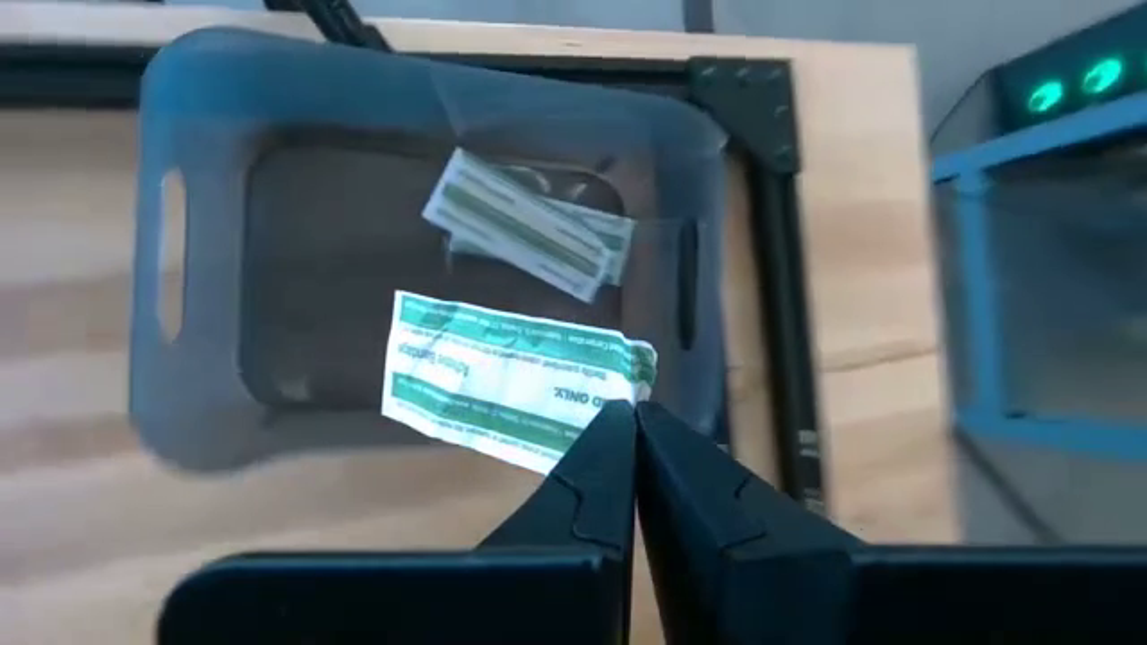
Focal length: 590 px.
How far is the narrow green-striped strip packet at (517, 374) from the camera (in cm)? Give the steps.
Real size ≈ 3.2 cm
Endpoints: (502, 459), (528, 317)
Size in pixels = √((528 − 502)² + (459 − 317)²) = 144 px
Distance = focal length × real size / size in pixels = 590 × 3.2 / 144 = 13.1 cm
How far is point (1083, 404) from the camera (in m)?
1.090
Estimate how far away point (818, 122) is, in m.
0.340
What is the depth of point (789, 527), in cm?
6.2
